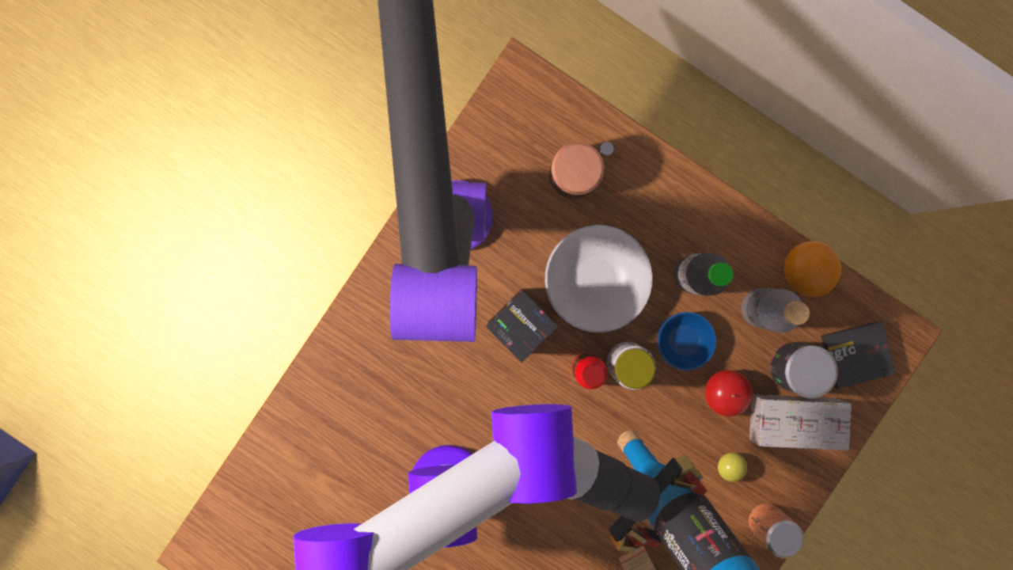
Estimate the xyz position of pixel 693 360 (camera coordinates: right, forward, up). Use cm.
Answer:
(27.9, 181.6, -11.3)

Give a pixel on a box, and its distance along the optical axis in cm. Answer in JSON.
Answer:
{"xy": [521, 325], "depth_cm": 163.3}

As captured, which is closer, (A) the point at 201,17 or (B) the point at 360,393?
(B) the point at 360,393

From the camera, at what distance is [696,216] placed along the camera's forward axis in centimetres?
182.8

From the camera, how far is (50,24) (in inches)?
95.54

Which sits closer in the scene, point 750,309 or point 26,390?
point 750,309

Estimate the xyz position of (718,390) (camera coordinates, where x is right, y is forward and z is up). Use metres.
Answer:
(0.308, 1.772, -0.153)

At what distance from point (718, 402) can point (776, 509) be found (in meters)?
0.181

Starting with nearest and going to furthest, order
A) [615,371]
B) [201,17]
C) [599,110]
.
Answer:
[615,371] → [599,110] → [201,17]

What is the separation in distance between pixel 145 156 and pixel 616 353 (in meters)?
1.168

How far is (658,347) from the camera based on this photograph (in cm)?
179.6

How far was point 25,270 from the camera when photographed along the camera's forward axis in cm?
243.2

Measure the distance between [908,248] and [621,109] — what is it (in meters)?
0.634

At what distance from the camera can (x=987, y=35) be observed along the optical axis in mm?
2427

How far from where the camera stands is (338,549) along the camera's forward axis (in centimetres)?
124.3

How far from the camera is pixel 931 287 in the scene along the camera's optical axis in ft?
7.980

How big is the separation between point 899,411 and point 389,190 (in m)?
1.108

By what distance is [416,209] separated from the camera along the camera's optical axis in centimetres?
128.0

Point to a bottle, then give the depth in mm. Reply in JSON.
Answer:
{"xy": [589, 370], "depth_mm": 1695}
